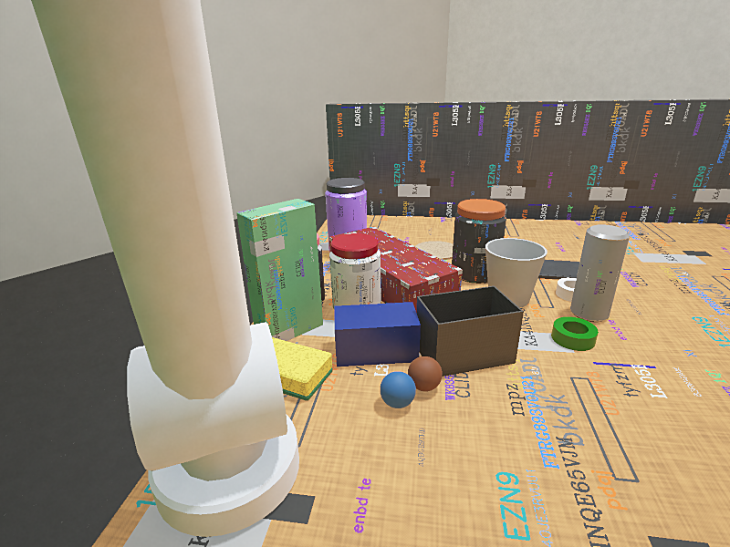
Question: Quick one: depth of the coaster at (437, 249) (centimeters)?
Answer: approximately 88.9 cm

Question: Work out how far the spot at (134, 238) is from the camera's viewpoint. [centimeters]
Answer: approximately 25.0 cm

Question: Looking at this photo, what's the depth of the ball at (425, 373) (centimeters)?
Answer: approximately 48.6 cm

Question: The spot at (246, 263) and the jar at (474, 234): which one is nearer to the camera?
Answer: the spot at (246, 263)

Question: Estimate how far the jar at (474, 234) lies from the ball at (425, 373) in the physical scene. [centimeters]
Answer: approximately 30.9 cm

Question: For this image, determine the depth of the spot at (348, 327). [centimeters]
Answer: approximately 53.2 cm

Question: From the camera, how far is the spot at (158, 145) (centimeters)?
Answer: approximately 22.5 cm

Question: Kindly provide the distance between the spot at (246, 263) and the coaster at (437, 249). [centimeters]
Answer: approximately 44.7 cm

